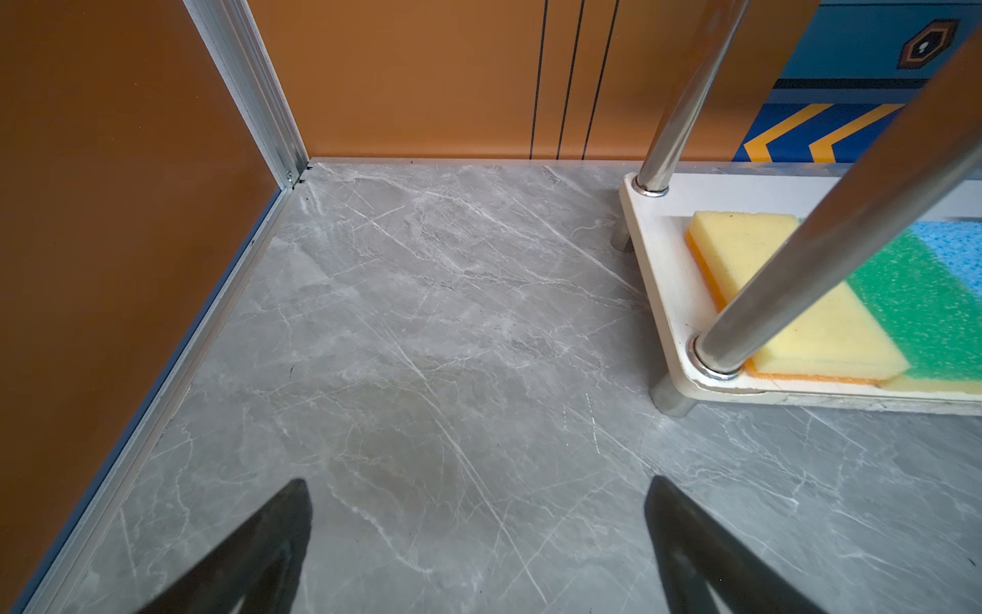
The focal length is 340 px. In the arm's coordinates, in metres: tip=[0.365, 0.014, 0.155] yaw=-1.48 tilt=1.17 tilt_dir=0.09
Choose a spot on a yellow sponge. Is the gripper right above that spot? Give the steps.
Yellow sponge: pixel (837, 344)
Going straight down, the gripper lands at: (478, 560)
Gap right in the picture ~ 0.192 m
Gap up in the picture ~ 0.076 m
Picture right, in the arm's axes = (cos(yaw), sin(yaw)) = (cos(-1.48), sin(-1.48)) = (0.091, -0.996)
Picture up, in the arm's axes = (-sin(yaw), cos(yaw)) = (0.996, 0.091)
Move = gap right * picture right + gap up * picture up = 0.192 * (0.091, -0.996) + 0.076 * (0.996, 0.091) = (0.093, -0.184) m
New position = tip + move = (0.365, 0.014) + (0.093, -0.184) = (0.458, -0.170) m
Distance to move = sqrt(0.093**2 + (-0.184)**2) = 0.206 m
Lined up (within 0.02 m)? 0.206 >= 0.02, so no
